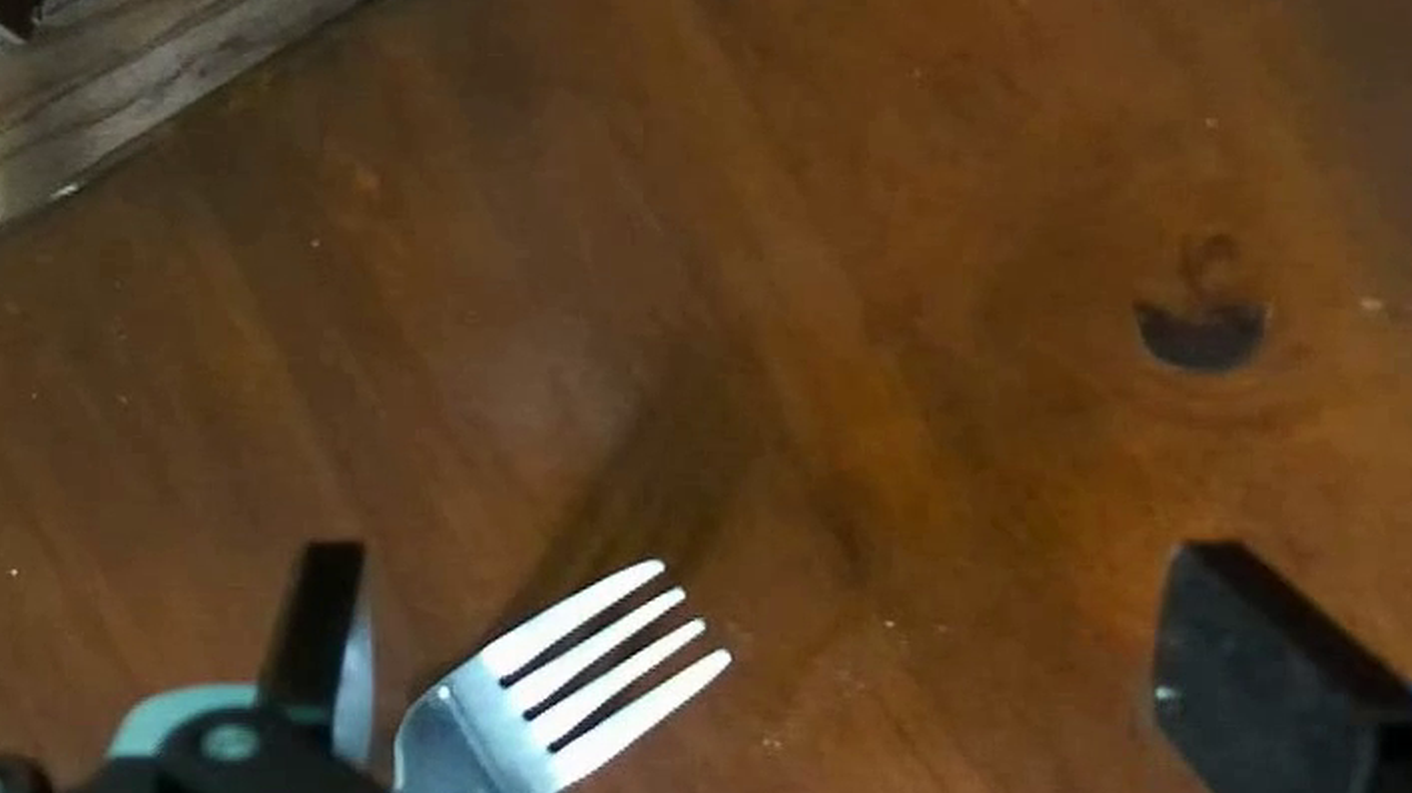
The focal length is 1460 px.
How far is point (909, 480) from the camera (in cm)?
24.2
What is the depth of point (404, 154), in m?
0.257
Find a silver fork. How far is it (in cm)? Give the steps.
Position in the image: (496, 748)
Opposite edges: (504, 635), (594, 770)
Span in the image = √((594 − 504)² + (770 − 635)²) = 162 px
Physical span ≈ 2.7 cm
Distance = focal length × physical span / span in the image = 1460 × 2.7 / 162 = 24.3 cm
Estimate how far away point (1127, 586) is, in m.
0.237
